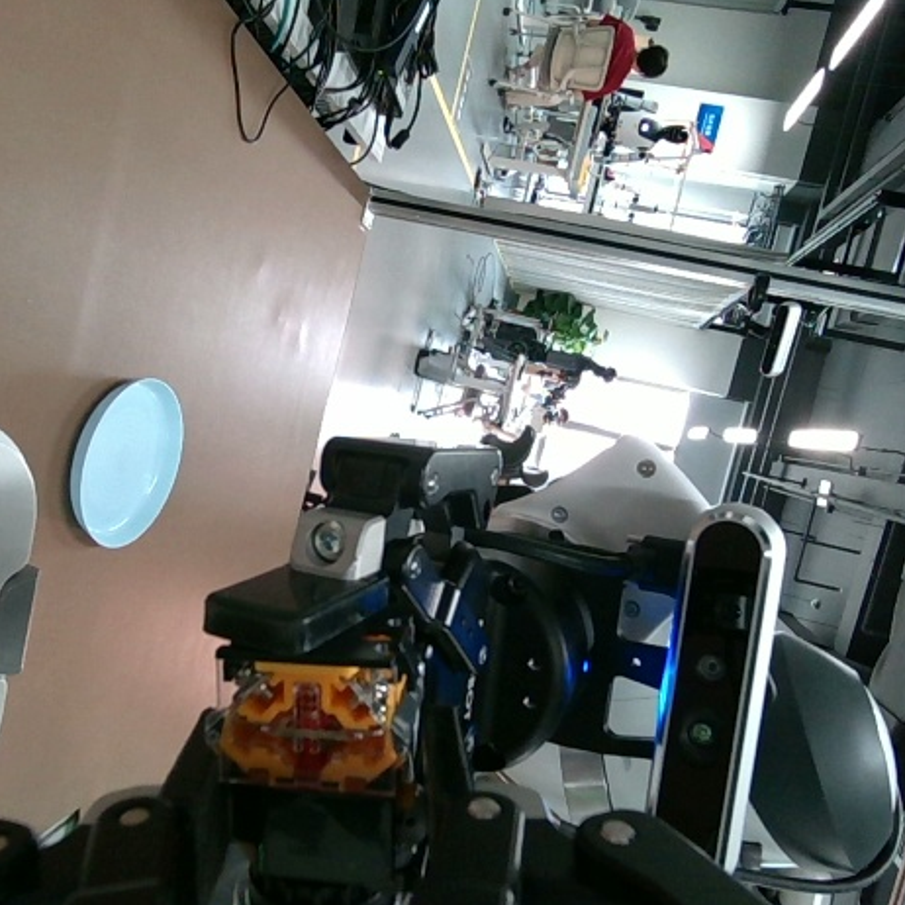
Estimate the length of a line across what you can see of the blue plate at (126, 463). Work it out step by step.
Actual size ≈ 18.5 cm
Edge pixels: (98, 544), (153, 378)
Size in pixels = √((153 - 98)² + (544 - 378)²) = 175 px
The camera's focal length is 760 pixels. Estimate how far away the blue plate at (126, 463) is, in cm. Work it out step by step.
Depth = focal length × actual size / size in pixels = 760 × 18.5 / 175 = 80.3 cm
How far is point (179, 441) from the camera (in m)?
0.90
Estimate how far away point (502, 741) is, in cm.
25.3
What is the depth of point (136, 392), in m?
0.80
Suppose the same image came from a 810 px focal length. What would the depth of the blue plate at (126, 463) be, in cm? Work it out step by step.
Depth = focal length × actual size / size in pixels = 810 × 18.5 / 175 = 85.6 cm
